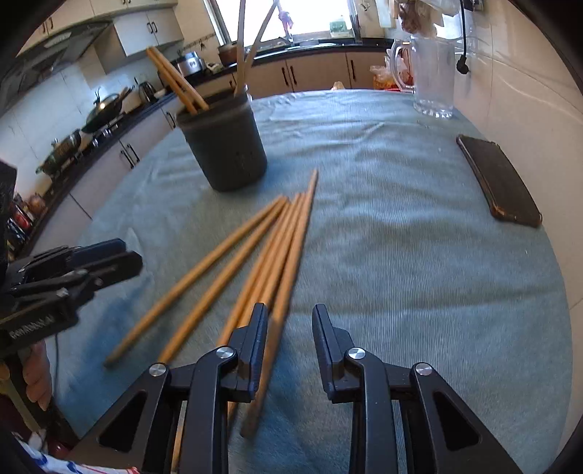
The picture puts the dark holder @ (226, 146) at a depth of 19.4 centimeters.
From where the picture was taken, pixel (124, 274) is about 12.7 centimeters away.
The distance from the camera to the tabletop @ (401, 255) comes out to 14.9 centimeters.
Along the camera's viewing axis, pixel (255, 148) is 21.7 centimeters out.
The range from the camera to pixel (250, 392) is 6.3 centimeters.
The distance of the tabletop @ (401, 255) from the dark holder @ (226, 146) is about 18.2 centimeters.
